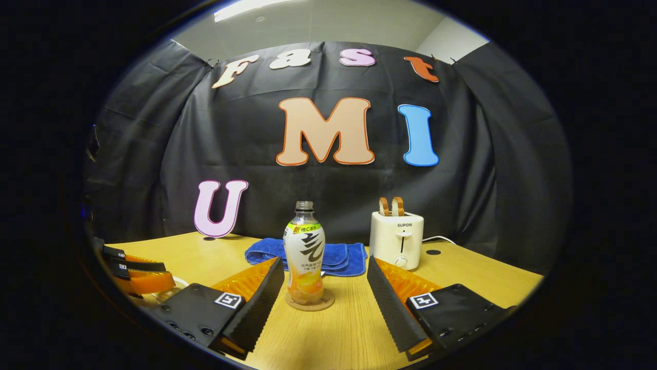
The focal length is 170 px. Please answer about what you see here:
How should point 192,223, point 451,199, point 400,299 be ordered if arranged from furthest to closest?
point 192,223
point 451,199
point 400,299

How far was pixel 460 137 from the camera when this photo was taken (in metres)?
0.51

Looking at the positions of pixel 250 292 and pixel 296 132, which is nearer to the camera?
pixel 250 292

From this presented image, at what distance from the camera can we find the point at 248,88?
62.2 cm

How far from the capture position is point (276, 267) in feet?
0.40

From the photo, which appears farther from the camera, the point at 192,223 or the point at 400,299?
the point at 192,223

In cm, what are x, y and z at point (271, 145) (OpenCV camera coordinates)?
(-22.9, -19.8, 60.7)

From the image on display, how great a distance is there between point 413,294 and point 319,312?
0.23 meters

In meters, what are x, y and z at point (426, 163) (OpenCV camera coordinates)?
(0.378, -0.112, 0.544)

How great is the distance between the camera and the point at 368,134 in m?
0.58

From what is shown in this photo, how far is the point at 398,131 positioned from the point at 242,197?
2.325 ft

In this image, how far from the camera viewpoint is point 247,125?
2.021 ft

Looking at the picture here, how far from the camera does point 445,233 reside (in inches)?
20.70

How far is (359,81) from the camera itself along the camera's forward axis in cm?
58.7

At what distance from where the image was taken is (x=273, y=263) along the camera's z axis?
12.5 cm

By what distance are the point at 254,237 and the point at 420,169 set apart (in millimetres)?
757

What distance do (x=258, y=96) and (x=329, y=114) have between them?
37.8cm

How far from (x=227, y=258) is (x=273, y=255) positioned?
0.555 ft

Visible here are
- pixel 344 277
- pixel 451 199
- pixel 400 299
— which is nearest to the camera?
pixel 400 299

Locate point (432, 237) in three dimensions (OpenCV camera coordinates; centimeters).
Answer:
(41.7, 22.2, 53.7)

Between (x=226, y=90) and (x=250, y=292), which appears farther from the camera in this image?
(x=226, y=90)

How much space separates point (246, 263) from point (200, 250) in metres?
0.21

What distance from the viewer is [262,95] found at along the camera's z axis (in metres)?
0.61
